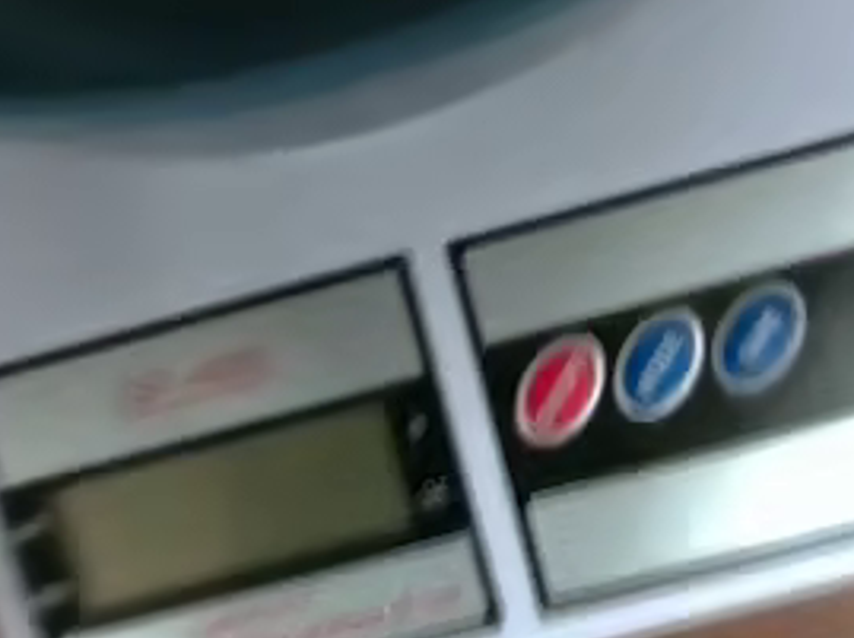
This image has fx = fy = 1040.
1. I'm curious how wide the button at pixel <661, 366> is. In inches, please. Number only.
0.5
